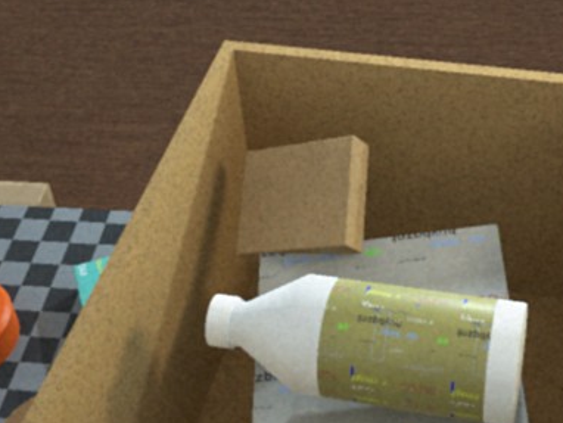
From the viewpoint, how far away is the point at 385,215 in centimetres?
85.3

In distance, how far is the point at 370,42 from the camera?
8.998ft

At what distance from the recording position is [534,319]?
853 millimetres

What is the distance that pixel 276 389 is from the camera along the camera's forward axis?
2.164ft

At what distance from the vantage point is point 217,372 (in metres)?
0.844

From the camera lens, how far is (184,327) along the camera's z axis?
756mm

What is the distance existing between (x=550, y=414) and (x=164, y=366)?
0.284 metres

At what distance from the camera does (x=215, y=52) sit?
2.765 metres

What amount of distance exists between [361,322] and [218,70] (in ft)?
0.820

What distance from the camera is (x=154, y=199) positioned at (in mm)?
670

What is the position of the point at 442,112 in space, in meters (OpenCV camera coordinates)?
(0.115, -0.070, 0.764)

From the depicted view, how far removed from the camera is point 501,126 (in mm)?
758

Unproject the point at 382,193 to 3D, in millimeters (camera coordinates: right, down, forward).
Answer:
(78, -14, 836)

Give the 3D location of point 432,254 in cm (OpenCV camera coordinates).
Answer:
(9.8, 2.8, 70.2)
